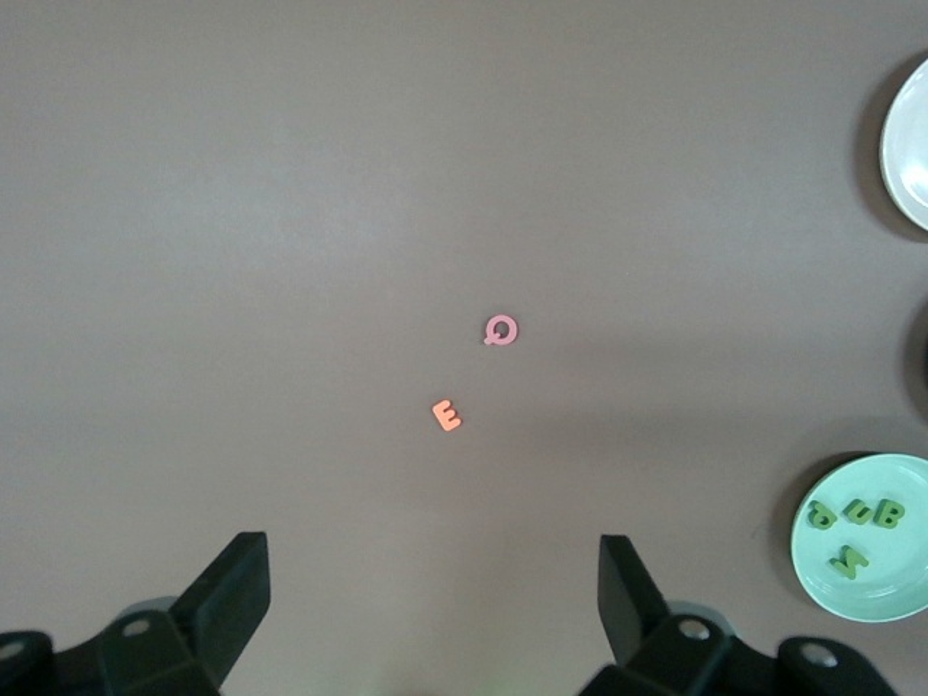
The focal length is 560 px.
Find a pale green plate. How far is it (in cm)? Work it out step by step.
Position in the image: (888, 590)
Endpoints: (859, 458), (859, 619)
Span in the image = 619 - 458 = 161 px
Actual span ≈ 18.6 cm
Distance from the camera = focal length · actual span / span in the image = 560 · 18.6 / 161 = 64.7 cm
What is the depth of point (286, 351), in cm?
61.9
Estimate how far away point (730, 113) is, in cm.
57.8
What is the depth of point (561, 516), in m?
0.644
